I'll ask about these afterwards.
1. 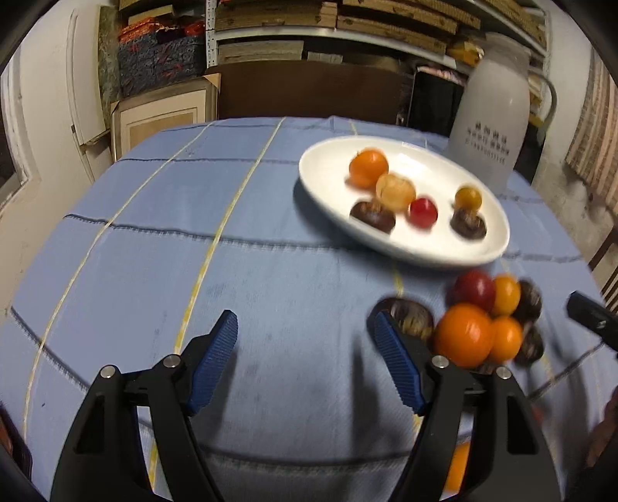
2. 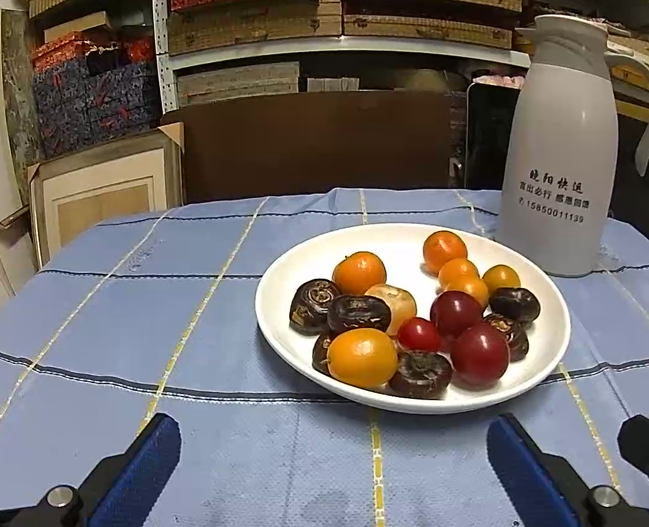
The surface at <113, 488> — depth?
I'd estimate 6.6 cm.
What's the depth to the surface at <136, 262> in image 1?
Depth: 18.0 cm.
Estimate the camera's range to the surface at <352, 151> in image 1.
Roughly 31.0 cm.
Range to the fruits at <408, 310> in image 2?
Around 27.3 cm.
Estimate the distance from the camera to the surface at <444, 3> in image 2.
About 91.8 cm from the camera.
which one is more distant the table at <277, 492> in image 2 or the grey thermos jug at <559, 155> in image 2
It's the grey thermos jug.
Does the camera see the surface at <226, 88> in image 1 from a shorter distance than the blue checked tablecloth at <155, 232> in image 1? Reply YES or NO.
NO
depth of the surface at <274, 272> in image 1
It's roughly 18.4 cm from the lens.
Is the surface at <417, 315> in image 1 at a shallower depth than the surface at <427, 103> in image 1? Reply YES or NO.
YES
